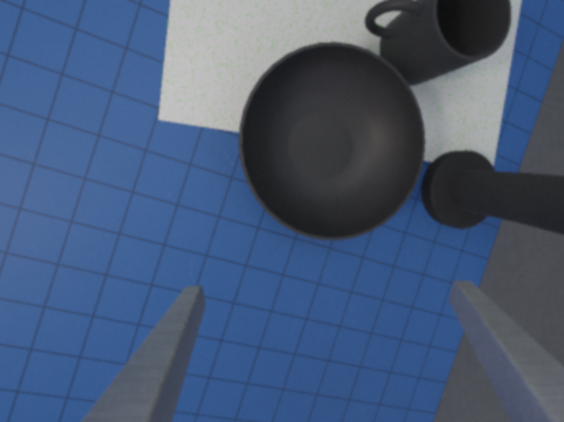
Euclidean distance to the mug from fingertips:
12.9 inches
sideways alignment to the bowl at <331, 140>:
right by 1.1 inches
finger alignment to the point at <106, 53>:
left by 7.0 inches, then up by 2.2 inches
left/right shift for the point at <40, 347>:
left by 9.7 inches
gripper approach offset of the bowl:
9.5 inches
